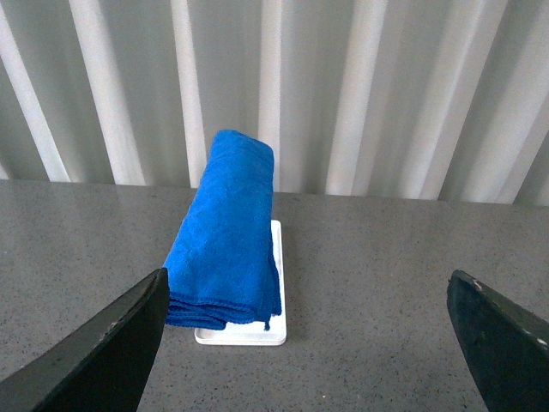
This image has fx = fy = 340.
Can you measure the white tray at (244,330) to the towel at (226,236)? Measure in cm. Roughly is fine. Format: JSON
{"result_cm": 14}

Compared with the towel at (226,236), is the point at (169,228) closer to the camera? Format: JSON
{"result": false}

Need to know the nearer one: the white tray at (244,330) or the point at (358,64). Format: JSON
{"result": "white tray at (244,330)"}

